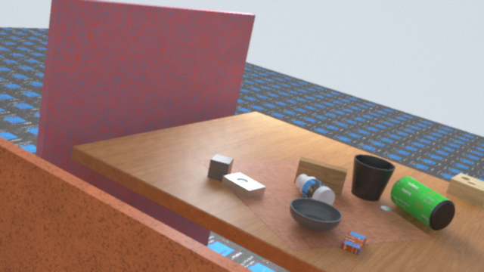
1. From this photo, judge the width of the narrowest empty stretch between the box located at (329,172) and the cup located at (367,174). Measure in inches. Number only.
0.5
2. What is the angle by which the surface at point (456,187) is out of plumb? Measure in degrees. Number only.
0
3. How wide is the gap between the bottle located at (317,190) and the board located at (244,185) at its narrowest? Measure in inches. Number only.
3.0
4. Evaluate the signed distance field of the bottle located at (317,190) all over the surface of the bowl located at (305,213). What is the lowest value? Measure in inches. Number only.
1.1
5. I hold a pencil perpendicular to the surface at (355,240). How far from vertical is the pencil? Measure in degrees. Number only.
0
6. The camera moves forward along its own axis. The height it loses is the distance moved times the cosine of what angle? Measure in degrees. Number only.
73
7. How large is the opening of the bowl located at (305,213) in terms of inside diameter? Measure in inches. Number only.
3.5
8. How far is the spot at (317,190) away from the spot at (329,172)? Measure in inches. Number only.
4.2
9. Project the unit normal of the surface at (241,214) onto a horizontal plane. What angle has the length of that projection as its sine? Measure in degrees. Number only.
0
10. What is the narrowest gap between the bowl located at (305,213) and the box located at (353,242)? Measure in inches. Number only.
0.8
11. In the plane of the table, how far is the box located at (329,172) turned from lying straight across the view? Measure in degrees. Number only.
12
